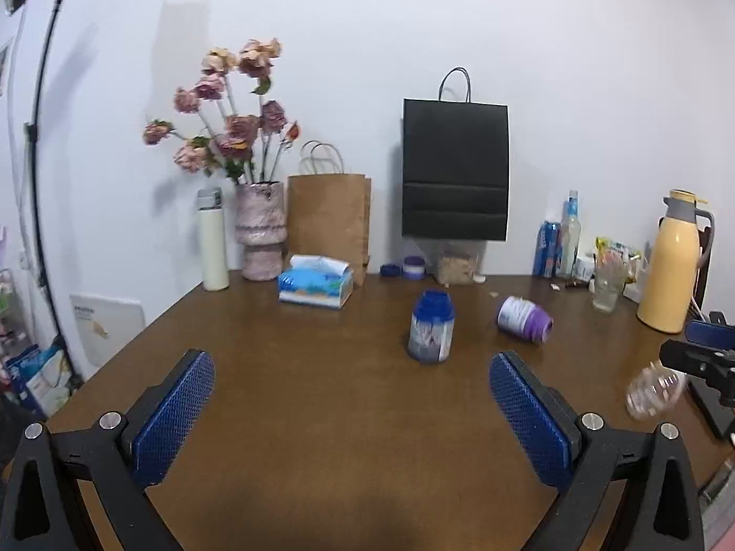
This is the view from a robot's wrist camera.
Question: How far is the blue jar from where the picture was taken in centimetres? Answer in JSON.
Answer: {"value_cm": 43.5}

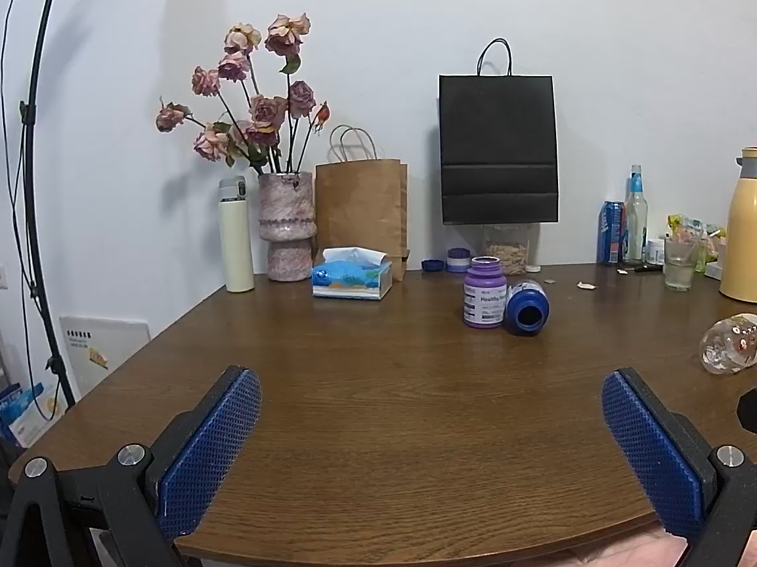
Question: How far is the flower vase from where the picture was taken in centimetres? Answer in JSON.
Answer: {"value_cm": 80.5}

